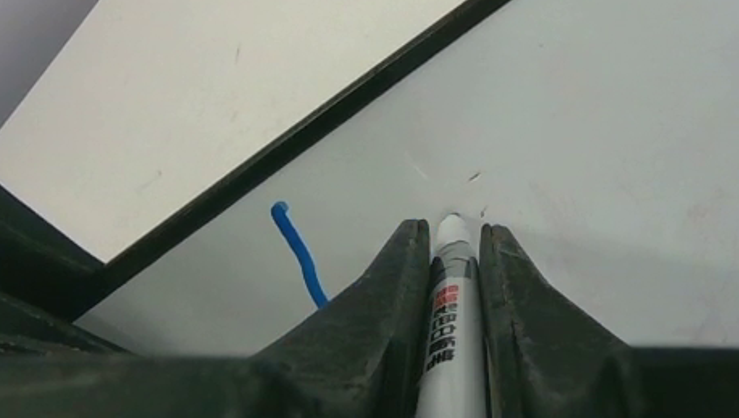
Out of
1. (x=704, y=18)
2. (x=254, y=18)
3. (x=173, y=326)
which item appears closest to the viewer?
(x=704, y=18)

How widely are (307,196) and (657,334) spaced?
0.363 ft

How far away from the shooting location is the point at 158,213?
54.3cm

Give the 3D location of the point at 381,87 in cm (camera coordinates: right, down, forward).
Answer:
(0.3, -3.0, 17.3)

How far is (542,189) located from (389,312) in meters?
0.101

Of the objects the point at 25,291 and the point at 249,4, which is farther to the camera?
the point at 249,4

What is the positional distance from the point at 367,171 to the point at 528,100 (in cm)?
4.5

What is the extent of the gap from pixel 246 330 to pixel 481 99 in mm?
86

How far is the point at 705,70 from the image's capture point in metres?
0.174

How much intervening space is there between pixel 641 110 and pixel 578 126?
0.70 inches

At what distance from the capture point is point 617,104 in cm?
17.7

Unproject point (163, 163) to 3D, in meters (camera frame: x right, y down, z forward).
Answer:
(-0.155, -0.036, 0.563)

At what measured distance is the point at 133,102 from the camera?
0.606 m

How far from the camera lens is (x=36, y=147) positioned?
0.627 metres

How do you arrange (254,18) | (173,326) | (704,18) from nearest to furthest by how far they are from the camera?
(704,18), (173,326), (254,18)

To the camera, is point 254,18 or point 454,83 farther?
point 254,18

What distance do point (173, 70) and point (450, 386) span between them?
1.841ft

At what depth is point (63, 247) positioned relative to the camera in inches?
7.36

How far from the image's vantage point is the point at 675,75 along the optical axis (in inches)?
6.87

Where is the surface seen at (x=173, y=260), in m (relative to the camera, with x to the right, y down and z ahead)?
(-0.048, 0.012, 0.184)

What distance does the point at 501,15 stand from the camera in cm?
16.9

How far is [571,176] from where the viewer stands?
0.183m
